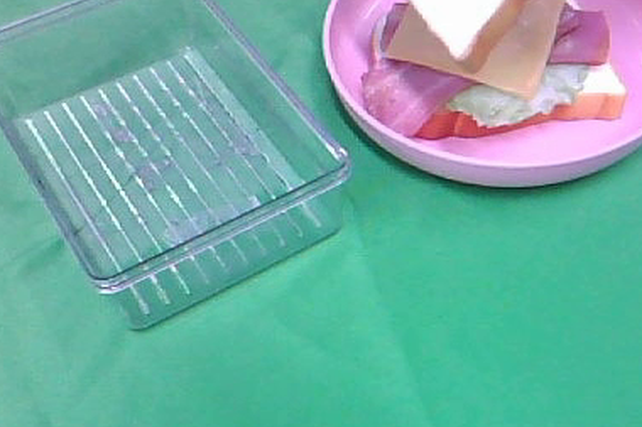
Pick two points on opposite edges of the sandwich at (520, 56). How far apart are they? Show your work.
Actual span: about 13.2 cm
Endpoints: (372, 55), (607, 57)
Span in the image = sqrt((607 - 372)^2 + (57 - 55)^2) = 235 px
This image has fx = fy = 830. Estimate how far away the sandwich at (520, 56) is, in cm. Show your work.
Depth = focal length * actual span / span in the image = 830 * 13.2 / 235 = 46.6 cm
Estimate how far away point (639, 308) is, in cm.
41.7
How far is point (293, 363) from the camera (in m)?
0.400
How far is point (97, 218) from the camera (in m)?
0.446
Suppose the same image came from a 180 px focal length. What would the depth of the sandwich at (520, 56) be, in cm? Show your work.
Depth = focal length * actual span / span in the image = 180 * 13.2 / 235 = 10.1 cm
